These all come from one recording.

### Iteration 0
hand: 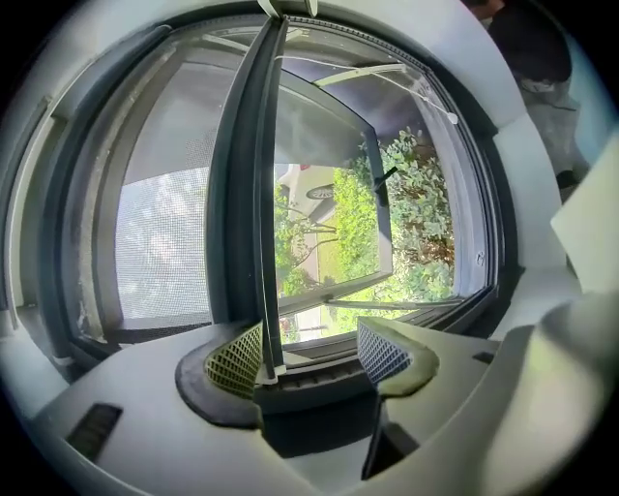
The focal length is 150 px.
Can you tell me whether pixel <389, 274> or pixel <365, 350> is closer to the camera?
pixel <365, 350>
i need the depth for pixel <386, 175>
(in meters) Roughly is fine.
0.46 m
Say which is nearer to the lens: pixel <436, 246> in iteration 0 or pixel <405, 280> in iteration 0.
pixel <436, 246> in iteration 0
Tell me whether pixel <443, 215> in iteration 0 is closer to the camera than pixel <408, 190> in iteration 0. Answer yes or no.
yes

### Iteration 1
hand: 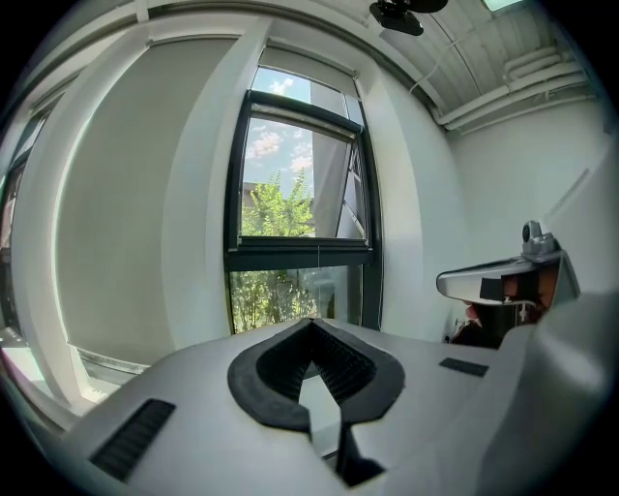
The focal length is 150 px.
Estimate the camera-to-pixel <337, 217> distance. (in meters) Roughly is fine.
1.01 m
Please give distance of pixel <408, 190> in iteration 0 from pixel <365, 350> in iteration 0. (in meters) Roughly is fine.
0.66 m
